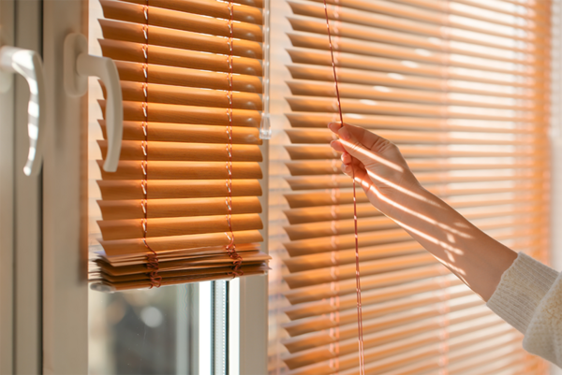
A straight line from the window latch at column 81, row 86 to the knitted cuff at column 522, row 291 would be 56.4 cm long.
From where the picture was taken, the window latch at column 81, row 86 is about 76.3 cm away.
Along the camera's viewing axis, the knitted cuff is 79.5 cm out.
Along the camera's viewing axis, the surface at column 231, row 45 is 86.2 cm out.
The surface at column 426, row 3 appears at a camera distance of 112.1 cm.
